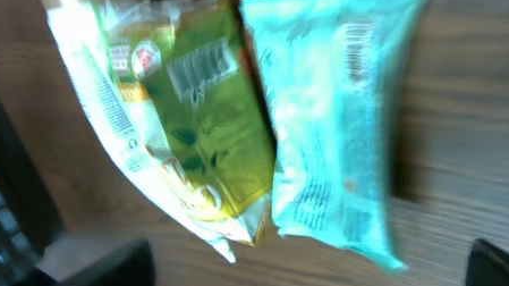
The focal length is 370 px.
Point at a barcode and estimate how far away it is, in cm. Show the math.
Pixel: (206, 64)
Opposite edges: (192, 51), (209, 84)
Apparent span = √((209 - 192)² + (84 - 51)²) = 37 px
Physical span ≈ 1.9 cm
Depth = focal length × physical span / apparent span = 370 × 1.9 / 37 = 19.0 cm
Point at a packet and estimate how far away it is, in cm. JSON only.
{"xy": [330, 31], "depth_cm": 14.8}
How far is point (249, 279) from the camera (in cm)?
30.3
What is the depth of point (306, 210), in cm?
19.1
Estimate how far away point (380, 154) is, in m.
0.151
